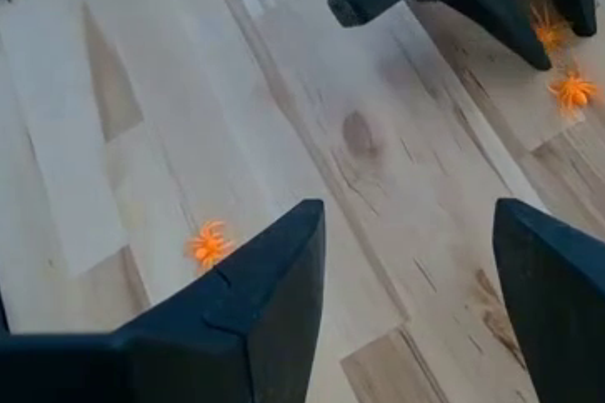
the orange spider at (210, 247) camera depth: 316 mm.
the orange spider at (210, 247) in-plane gripper correction: 102 mm to the left, then 121 mm down.
